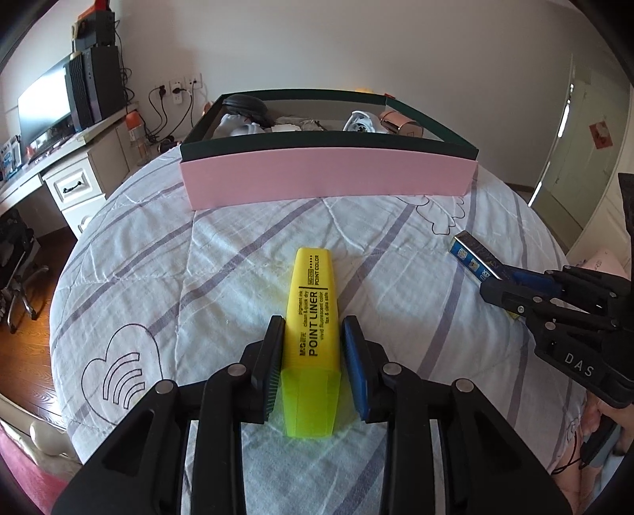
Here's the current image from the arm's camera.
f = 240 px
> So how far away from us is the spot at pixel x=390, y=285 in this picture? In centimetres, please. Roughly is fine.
14 centimetres.
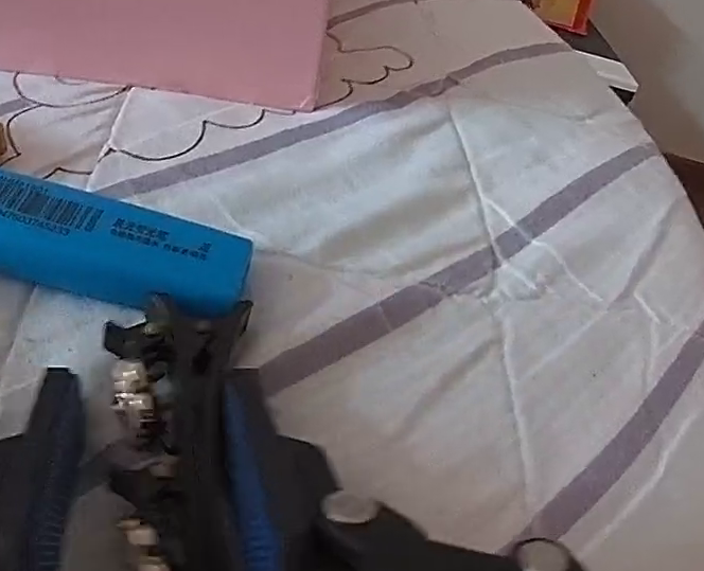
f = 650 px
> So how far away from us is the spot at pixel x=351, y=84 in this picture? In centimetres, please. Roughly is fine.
22 centimetres.
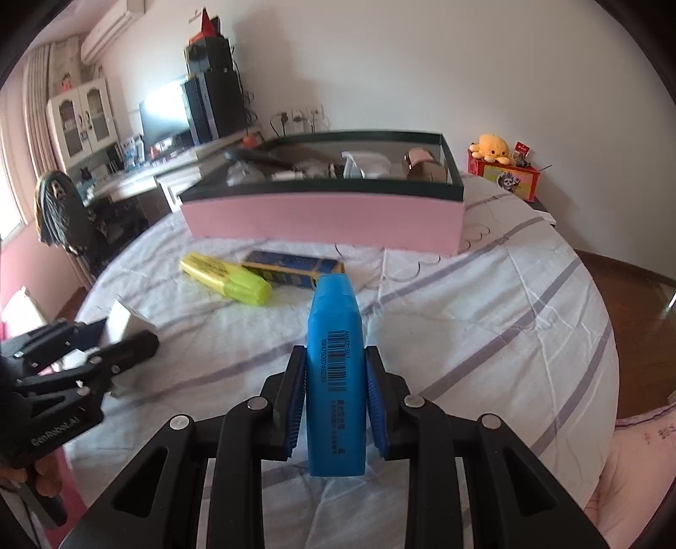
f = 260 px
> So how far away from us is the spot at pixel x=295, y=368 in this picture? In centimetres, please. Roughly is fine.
10 centimetres.
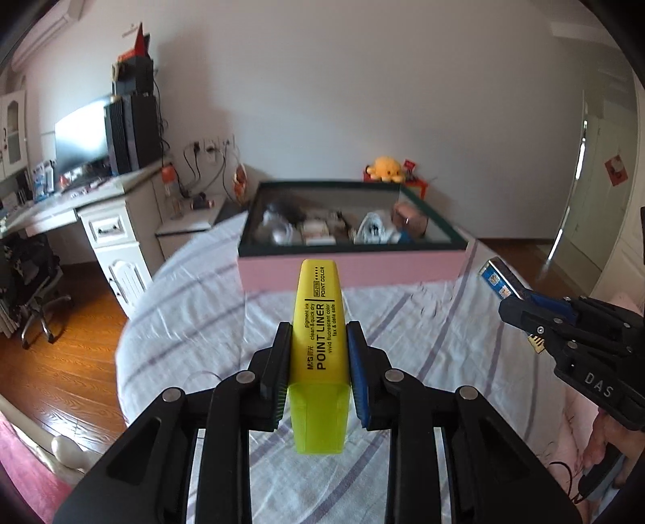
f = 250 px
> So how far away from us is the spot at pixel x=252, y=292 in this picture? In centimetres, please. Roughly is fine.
27 centimetres.
